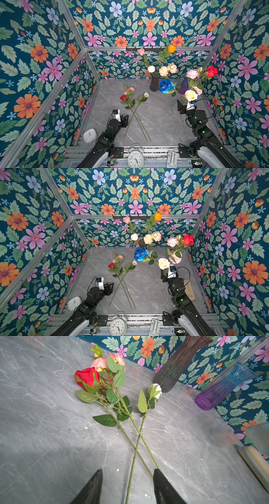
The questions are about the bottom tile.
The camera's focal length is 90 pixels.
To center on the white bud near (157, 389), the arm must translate right.
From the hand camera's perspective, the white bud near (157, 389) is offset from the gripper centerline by 3.2 centimetres up.
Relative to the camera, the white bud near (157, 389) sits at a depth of 33.9 centimetres.
